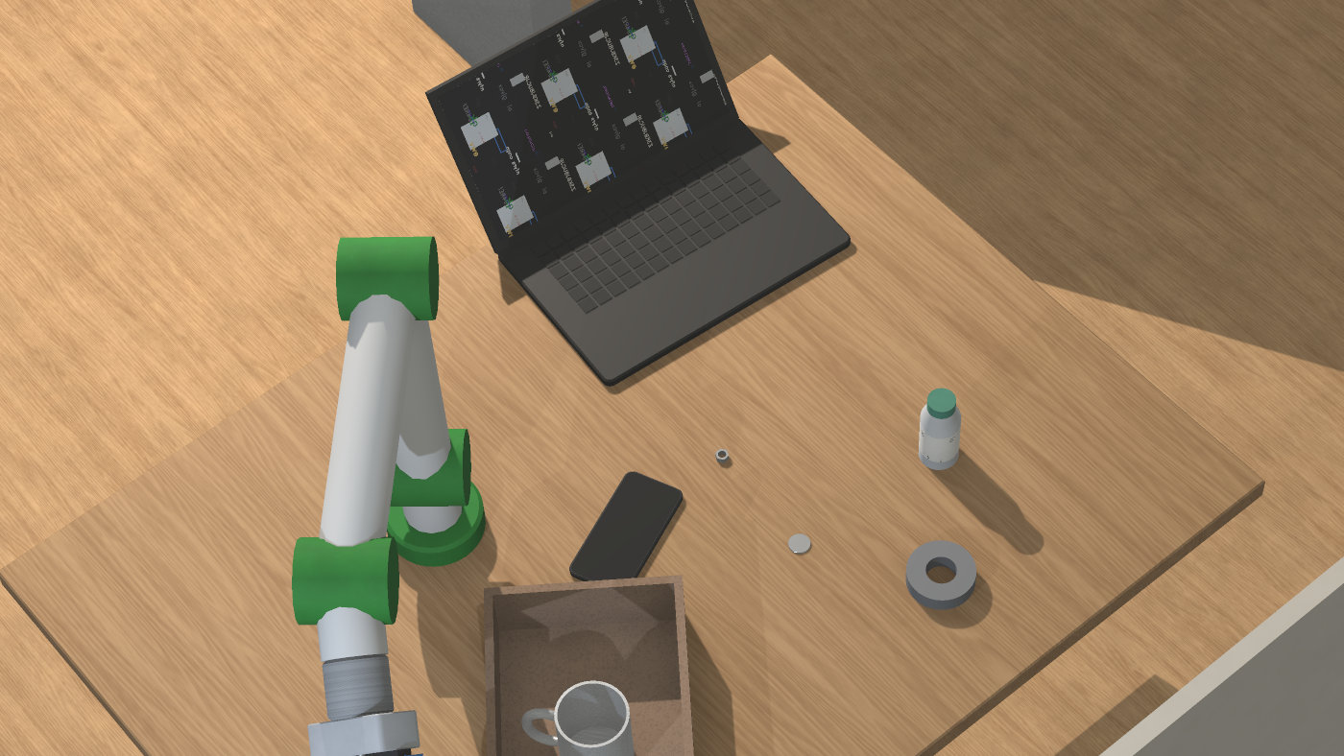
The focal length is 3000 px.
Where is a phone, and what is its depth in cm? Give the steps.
Position in the image: (627, 530)
Edges: (599, 517), (653, 549)
Size in the image = √((653 − 599)² + (549 − 517)²) = 63 px
Real size ≈ 6.7 cm
Distance from the camera = focal length × real size / size in the image = 3000 × 6.7 / 63 = 319.0 cm
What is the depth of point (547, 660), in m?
3.043
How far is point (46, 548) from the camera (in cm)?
314.8
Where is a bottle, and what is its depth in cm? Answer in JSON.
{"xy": [940, 430], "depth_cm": 310.0}
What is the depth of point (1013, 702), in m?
3.856
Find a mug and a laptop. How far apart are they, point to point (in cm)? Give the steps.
Mug: pixel (587, 721), depth ≈ 298.2 cm
Laptop: pixel (627, 181), depth ≈ 338.2 cm
Difference in the image plane ≈ 56.5 cm
Depth difference = 338.2 − 298.2 = 40.0 cm
Total distance = √(difference in the image plane² + depth difference²) = √(56.5² + 40.0²) = 69.2 cm
